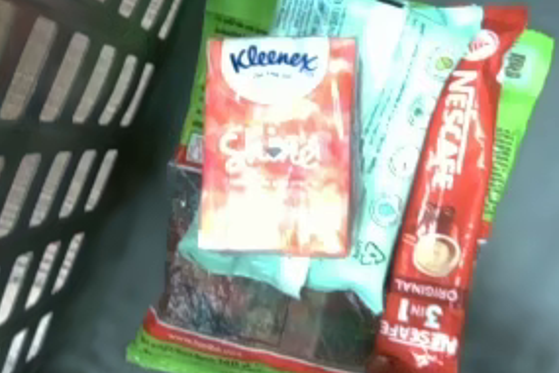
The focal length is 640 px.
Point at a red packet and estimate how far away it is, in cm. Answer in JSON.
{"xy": [277, 169], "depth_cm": 21.5}
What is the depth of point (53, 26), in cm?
15.6
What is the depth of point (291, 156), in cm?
21.5
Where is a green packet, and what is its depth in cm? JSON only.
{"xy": [273, 346], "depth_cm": 25.9}
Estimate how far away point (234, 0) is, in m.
0.256
